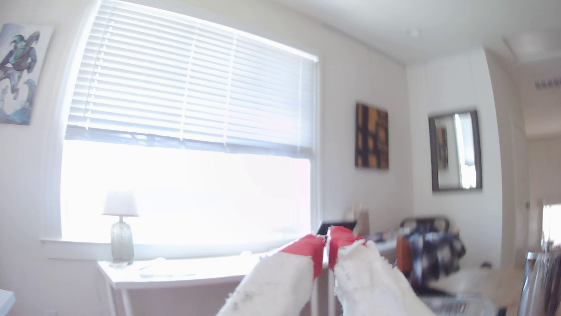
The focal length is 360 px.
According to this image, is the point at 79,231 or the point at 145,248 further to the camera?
the point at 145,248

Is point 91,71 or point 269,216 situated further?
point 269,216

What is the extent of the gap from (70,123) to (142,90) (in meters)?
0.484

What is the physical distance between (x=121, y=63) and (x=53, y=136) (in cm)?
58.7

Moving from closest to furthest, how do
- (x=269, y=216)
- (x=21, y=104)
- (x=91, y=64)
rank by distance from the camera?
(x=21, y=104)
(x=91, y=64)
(x=269, y=216)

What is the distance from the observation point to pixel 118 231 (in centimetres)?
149.9

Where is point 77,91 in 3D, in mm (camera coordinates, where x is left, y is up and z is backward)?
(1174, 401, -1567)

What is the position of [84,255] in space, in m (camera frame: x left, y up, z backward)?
(1.080, -0.466, -1.499)

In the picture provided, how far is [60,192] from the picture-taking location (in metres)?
1.464

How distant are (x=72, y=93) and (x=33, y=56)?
0.393 m

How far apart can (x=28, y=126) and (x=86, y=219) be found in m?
0.615

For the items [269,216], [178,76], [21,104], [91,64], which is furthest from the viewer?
[269,216]

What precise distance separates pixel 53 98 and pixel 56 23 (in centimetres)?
48.1

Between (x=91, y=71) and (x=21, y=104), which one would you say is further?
(x=91, y=71)

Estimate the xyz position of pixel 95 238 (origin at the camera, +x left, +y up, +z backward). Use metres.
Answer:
(1.025, -0.375, -1.554)

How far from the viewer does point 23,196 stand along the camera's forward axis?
4.272 feet

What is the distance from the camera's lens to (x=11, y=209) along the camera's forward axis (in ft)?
4.056

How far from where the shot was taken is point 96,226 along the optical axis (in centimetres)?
157.0

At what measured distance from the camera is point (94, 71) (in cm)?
163.5

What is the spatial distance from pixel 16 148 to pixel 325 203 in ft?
7.196

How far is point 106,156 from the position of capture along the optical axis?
1.657 m

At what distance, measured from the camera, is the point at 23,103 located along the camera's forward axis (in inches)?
52.30

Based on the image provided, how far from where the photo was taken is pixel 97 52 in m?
1.653
